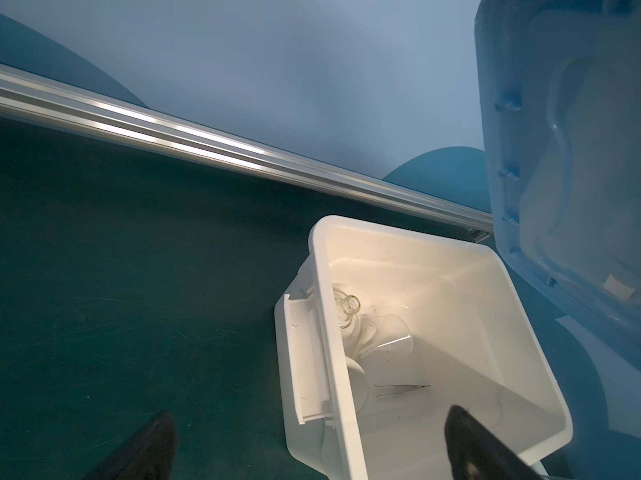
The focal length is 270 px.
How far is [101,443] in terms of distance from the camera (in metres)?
0.229

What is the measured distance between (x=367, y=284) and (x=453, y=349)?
0.172 metres

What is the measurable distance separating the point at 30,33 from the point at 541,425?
0.651 meters

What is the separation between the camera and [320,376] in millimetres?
218

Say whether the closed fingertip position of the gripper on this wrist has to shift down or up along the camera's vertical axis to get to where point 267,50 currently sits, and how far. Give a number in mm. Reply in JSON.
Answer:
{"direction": "up", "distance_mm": 252}

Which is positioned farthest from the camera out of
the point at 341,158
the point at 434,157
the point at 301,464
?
the point at 434,157

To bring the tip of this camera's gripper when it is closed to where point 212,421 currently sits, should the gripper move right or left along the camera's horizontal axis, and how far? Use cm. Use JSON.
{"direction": "left", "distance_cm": 11.3}

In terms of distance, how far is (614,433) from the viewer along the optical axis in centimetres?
52.1

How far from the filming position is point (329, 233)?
9.73 inches

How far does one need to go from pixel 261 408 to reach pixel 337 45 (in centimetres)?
40.5

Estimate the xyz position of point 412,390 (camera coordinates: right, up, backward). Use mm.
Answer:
(146, -226, -424)

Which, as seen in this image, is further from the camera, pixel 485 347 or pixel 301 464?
pixel 485 347

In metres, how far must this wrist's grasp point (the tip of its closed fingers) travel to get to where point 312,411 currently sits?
0.147

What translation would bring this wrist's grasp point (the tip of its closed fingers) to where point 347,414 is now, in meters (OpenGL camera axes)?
(0.023, -0.057, -0.090)

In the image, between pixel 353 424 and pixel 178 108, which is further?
pixel 178 108

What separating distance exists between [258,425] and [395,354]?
0.787 feet

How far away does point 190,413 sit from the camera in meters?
0.270

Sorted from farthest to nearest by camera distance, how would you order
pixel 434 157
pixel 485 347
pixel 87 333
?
pixel 434 157, pixel 485 347, pixel 87 333

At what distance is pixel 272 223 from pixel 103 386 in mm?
276

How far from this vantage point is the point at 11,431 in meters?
0.206

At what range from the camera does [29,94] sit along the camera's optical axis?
250 millimetres

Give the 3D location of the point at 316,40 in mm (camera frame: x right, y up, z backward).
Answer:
(-5, 207, -310)

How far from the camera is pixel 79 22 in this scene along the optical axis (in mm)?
251

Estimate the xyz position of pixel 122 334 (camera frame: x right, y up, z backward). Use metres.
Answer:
(-0.210, -0.094, -0.272)

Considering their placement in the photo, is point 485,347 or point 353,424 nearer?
point 353,424

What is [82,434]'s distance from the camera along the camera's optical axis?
0.739ft

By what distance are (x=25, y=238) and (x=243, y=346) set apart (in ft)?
0.829
